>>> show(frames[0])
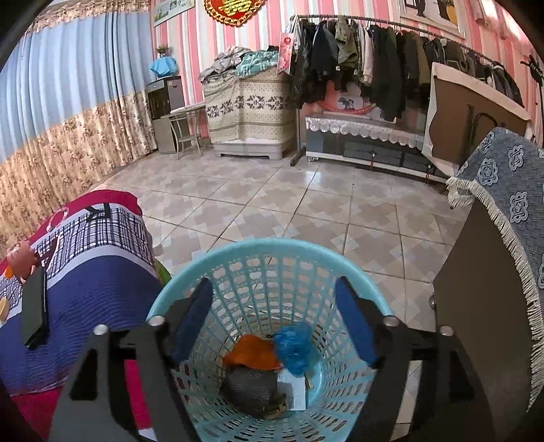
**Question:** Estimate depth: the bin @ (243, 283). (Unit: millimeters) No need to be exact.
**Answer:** 280mm

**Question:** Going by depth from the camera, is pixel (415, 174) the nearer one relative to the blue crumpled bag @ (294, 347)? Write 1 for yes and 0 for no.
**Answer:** 0

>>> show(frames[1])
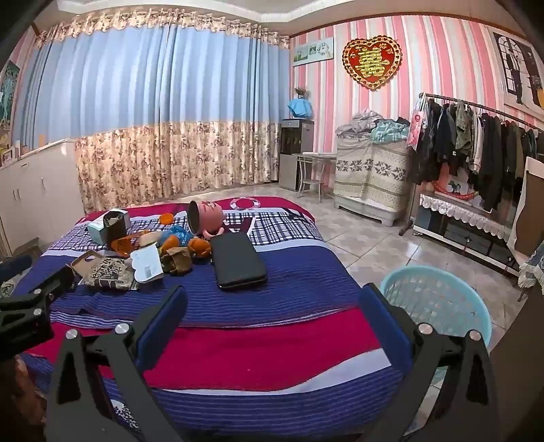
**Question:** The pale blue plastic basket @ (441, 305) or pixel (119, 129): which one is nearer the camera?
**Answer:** The pale blue plastic basket @ (441, 305)

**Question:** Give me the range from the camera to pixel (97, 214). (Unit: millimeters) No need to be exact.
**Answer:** 517mm

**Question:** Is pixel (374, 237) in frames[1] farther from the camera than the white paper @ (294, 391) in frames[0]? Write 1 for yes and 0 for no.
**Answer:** 1

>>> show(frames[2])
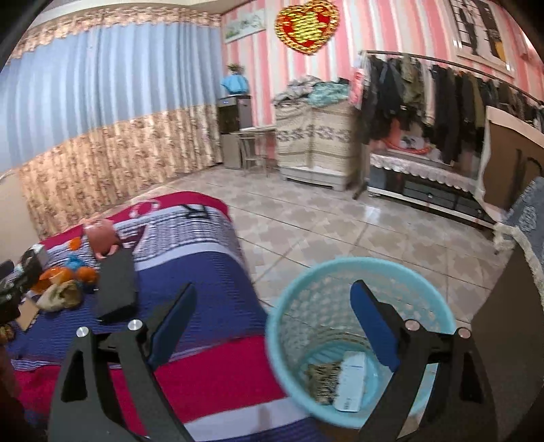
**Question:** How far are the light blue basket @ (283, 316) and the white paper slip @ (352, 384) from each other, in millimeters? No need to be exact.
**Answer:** 249mm

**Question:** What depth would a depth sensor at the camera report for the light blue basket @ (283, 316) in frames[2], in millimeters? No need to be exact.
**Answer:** 238mm

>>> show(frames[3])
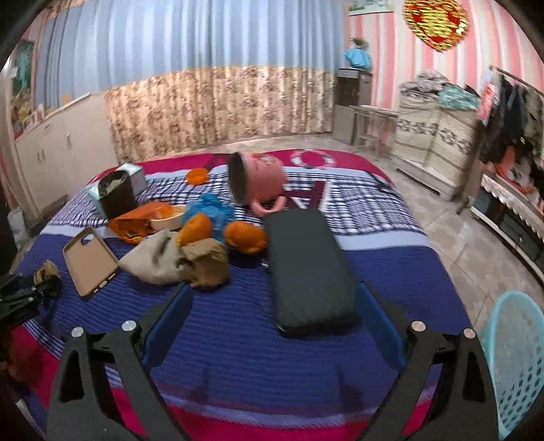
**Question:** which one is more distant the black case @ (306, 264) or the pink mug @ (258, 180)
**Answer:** The pink mug

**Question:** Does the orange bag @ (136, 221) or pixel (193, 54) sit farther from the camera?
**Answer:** Pixel (193, 54)

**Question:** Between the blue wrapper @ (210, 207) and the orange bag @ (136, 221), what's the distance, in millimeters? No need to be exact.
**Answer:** 111mm

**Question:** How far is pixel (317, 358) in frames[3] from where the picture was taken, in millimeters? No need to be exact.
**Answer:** 136mm

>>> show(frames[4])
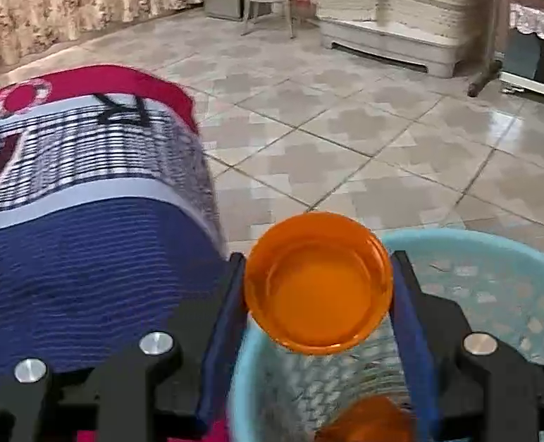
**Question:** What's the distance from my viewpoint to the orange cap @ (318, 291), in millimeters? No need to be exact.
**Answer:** 110mm

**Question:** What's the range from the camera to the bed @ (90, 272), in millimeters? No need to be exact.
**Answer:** 281mm

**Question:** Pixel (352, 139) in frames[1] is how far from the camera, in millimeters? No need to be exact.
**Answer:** 1856mm

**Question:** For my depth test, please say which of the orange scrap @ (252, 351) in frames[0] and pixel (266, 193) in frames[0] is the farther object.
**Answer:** Pixel (266, 193) in frames[0]

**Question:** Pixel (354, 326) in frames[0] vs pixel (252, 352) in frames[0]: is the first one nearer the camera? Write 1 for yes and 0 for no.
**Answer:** 1

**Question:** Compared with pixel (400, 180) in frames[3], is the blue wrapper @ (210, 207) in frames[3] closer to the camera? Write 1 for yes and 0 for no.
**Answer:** 1

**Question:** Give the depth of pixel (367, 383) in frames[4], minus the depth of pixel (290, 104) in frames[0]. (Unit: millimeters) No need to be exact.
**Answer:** -1237mm

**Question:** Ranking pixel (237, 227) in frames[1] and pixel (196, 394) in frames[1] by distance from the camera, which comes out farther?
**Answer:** Pixel (237, 227) in frames[1]

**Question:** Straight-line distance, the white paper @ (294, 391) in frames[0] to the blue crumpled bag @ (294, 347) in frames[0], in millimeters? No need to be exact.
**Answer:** 91mm

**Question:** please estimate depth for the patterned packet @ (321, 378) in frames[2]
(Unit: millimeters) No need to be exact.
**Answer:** 320mm

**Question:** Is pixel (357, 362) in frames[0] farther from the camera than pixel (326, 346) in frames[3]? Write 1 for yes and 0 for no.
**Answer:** 1

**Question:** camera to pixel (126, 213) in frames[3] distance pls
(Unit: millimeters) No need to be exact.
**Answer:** 241mm

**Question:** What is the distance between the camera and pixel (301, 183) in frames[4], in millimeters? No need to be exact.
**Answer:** 1194mm

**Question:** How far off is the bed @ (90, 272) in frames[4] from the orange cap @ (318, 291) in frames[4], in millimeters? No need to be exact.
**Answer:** 219mm

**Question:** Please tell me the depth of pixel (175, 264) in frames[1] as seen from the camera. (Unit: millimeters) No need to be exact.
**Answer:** 316mm

